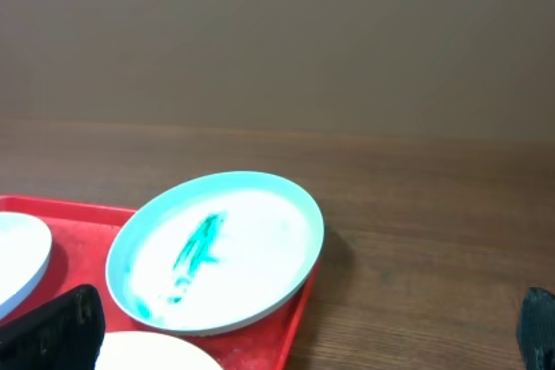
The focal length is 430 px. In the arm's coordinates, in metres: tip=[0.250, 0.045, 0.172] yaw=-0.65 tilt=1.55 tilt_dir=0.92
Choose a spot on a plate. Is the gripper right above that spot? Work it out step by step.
Plate: at (215, 250)
Going straight down, the gripper lands: below the image
Offset right in the image: about -0.093 m
Offset up in the image: about 0.231 m
Image right, in the arm's axes = (cos(yaw), sin(yaw)) = (cos(-0.65), sin(-0.65)) = (0.796, -0.605)
Image up, in the arm's axes = (-sin(yaw), cos(yaw)) = (0.605, 0.796)
Move = offset right * image right + offset up * image up = -0.093 * (0.796, -0.605) + 0.231 * (0.605, 0.796) = (0.066, 0.240) m
Goal = tip + move = (0.250, 0.045) + (0.066, 0.240) = (0.316, 0.285) m
Distance to move = sqrt(0.066^2 + 0.240^2) = 0.249 m
Lined up (within 0.02 m)? 0.249 >= 0.02, so no
